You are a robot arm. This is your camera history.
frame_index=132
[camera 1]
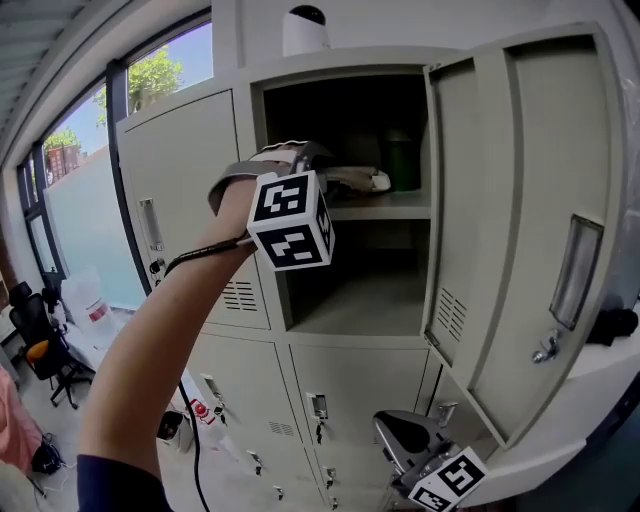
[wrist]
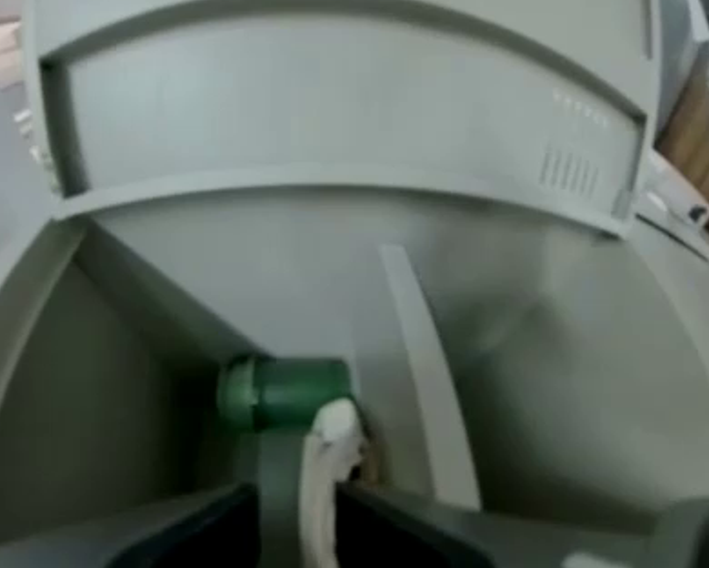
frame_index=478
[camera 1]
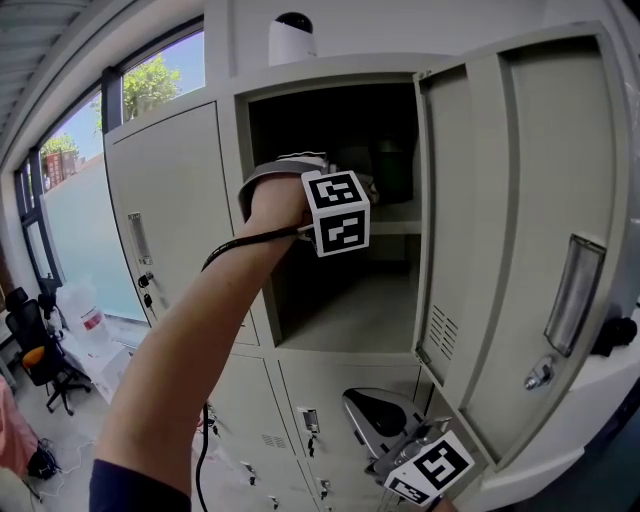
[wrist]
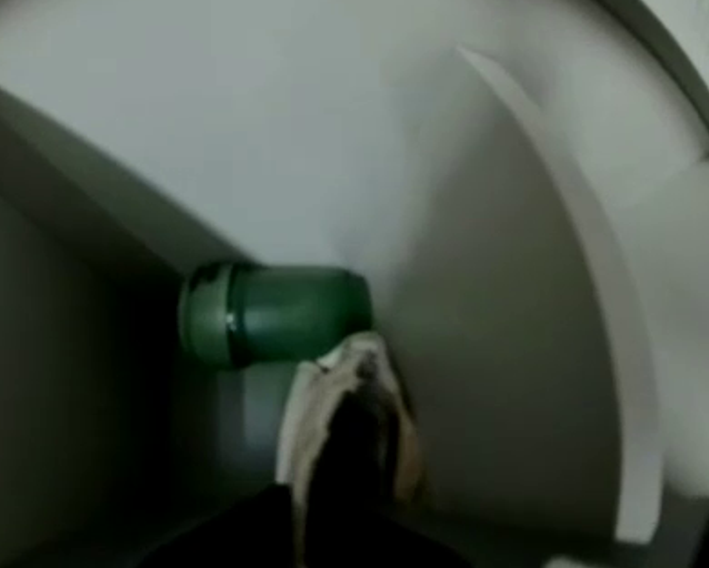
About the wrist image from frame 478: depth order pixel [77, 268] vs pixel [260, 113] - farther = pixel [77, 268]
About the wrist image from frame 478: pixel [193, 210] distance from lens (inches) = 6
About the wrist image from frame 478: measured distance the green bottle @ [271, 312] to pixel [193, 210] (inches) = 3
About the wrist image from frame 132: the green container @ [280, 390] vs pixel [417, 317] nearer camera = pixel [417, 317]
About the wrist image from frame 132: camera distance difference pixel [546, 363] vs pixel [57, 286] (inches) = 7
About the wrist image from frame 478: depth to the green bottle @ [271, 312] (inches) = 7
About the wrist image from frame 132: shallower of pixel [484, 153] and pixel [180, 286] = pixel [484, 153]
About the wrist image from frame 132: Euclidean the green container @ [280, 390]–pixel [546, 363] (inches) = 11
